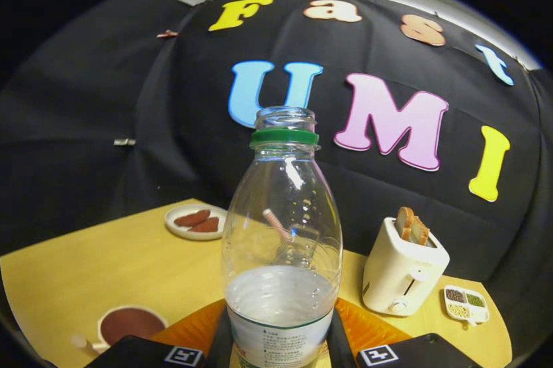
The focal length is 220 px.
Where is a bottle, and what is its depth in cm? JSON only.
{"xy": [280, 244], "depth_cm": 9.2}
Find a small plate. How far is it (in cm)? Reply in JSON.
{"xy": [186, 209], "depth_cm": 64.8}
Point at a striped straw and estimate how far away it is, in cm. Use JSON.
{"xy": [266, 213], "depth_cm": 9.3}
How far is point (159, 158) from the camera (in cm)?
79.8
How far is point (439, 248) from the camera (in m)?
0.31
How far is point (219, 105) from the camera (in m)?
0.68
